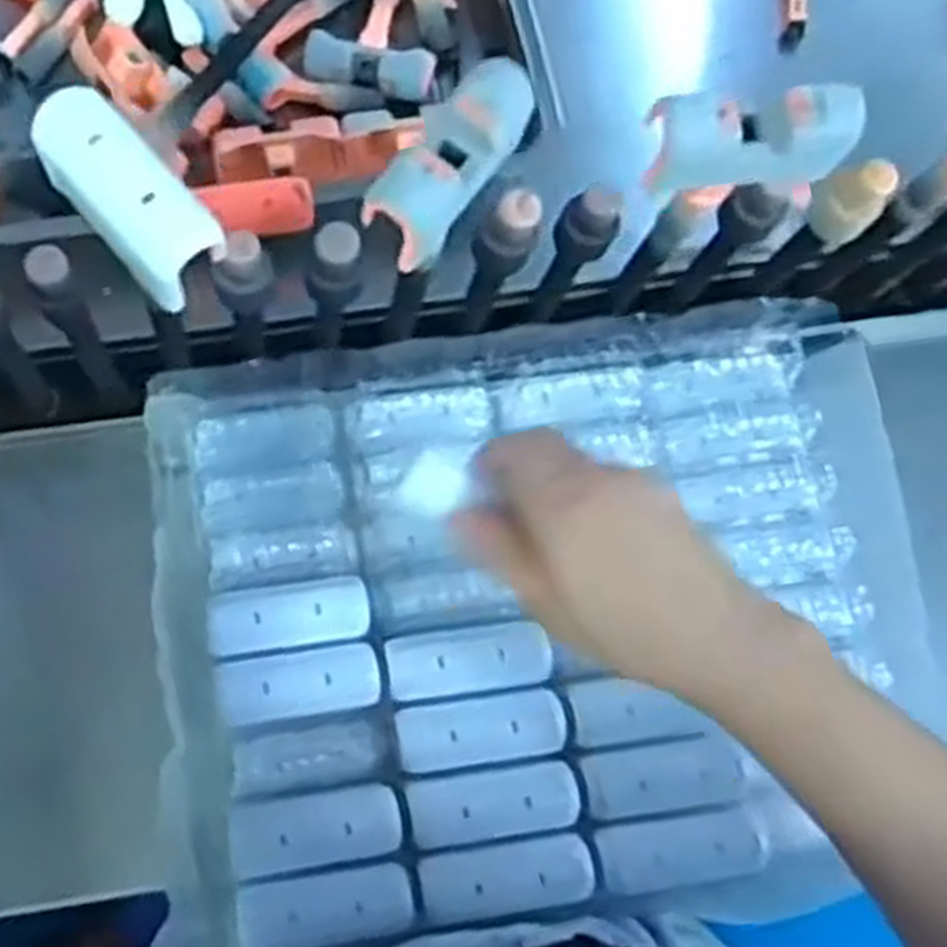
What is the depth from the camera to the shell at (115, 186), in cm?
39.9
